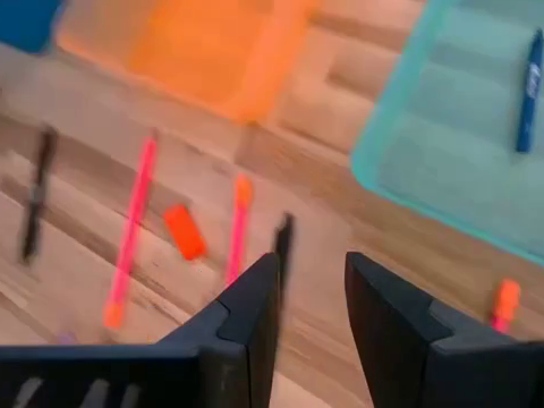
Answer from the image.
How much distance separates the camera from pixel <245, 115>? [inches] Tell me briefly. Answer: That's 11.5 in.
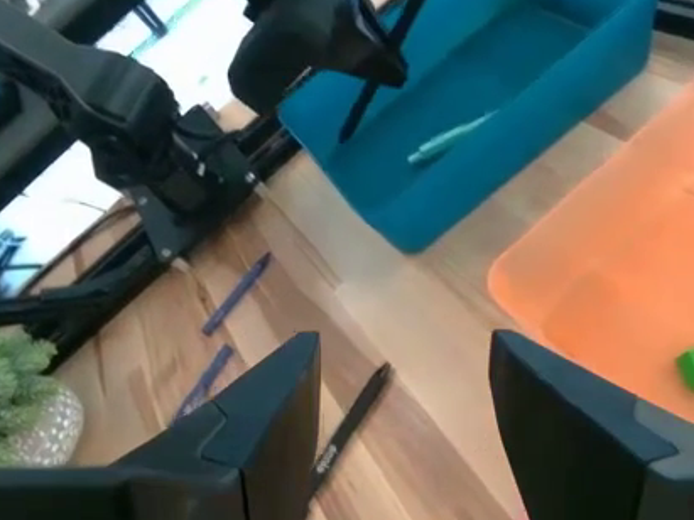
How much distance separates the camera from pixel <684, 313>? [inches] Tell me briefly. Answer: That's 11.7 in.
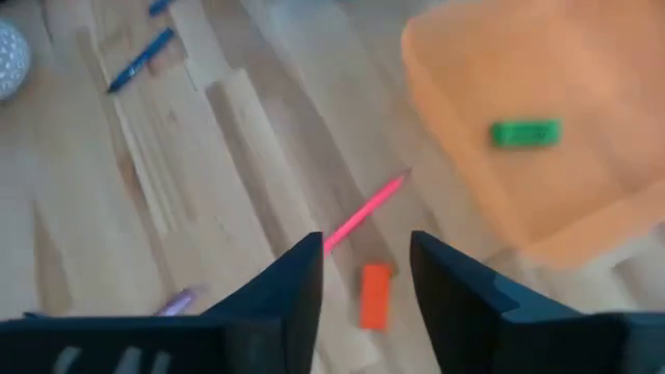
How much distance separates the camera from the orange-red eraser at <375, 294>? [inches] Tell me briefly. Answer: That's 10.3 in.
